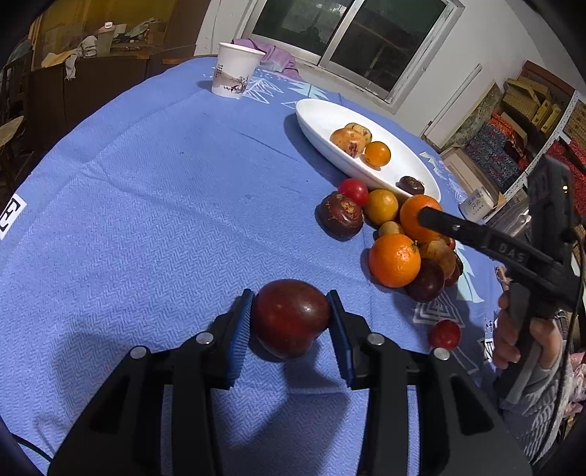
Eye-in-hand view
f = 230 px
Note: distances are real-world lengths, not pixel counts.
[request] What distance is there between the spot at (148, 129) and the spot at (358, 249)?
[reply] Roughly 0.233 meters.
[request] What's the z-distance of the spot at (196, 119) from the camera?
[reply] Roughly 0.212 meters.
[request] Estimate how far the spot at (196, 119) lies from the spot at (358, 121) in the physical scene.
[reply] Roughly 0.300 meters.
